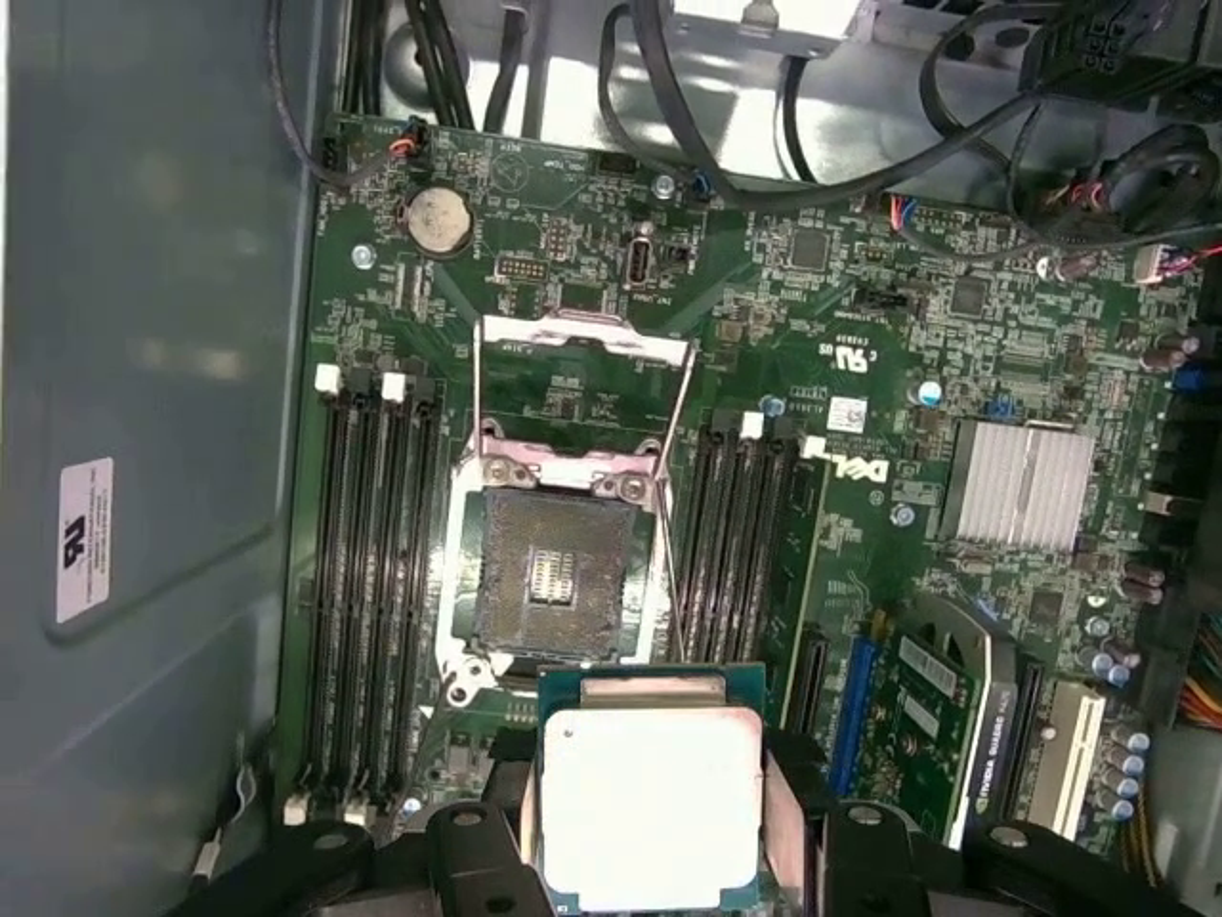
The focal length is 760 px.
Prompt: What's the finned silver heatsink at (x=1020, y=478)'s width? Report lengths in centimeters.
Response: 4.7 cm

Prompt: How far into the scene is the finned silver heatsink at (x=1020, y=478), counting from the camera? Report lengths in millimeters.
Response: 261 mm

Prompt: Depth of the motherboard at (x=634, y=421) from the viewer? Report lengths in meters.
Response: 0.261 m

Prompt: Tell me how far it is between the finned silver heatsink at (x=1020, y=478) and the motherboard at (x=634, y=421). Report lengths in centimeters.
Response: 13.6 cm

